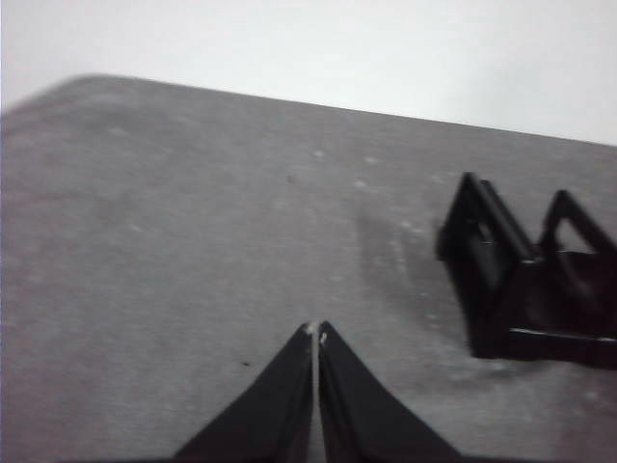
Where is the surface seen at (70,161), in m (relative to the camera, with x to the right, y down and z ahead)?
(-0.241, -0.070, 0.434)

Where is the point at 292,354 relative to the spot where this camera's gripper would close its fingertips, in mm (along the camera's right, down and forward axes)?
(-6, -1, -22)

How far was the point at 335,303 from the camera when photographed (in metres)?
0.312

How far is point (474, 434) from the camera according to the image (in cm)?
23.9

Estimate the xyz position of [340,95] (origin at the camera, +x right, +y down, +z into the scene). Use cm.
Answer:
(4.0, -21.6, 69.4)

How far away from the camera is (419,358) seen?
279 millimetres

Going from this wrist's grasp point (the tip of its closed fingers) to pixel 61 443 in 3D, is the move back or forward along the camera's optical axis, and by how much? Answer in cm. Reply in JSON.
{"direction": "forward", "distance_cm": 8.0}

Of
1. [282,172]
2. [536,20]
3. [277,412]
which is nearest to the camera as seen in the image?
[277,412]

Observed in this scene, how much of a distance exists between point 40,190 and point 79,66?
0.398 metres

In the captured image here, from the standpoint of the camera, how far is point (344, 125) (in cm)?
63.7

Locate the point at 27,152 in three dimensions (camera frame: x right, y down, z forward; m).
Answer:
(-0.287, -0.079, 0.438)

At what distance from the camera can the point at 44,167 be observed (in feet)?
1.370

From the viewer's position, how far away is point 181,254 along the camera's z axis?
33.5 centimetres

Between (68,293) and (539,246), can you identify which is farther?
(539,246)

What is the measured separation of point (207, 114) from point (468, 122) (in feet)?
1.342

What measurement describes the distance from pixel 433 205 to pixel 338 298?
196mm

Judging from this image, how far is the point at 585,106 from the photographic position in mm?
685

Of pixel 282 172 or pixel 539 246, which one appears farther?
pixel 282 172

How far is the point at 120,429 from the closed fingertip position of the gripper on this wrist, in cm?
14.7

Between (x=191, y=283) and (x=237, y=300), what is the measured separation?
0.037 m

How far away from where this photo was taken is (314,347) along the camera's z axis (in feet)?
0.899

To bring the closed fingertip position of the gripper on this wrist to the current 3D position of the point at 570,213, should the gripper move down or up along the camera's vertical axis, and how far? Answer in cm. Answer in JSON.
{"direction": "up", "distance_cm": 4.3}

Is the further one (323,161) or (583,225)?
(323,161)

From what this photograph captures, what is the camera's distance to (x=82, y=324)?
264mm

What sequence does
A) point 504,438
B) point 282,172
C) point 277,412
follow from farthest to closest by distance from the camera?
point 282,172 > point 504,438 > point 277,412

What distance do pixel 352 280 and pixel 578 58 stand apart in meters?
0.556

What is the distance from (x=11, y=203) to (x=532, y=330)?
1.331ft
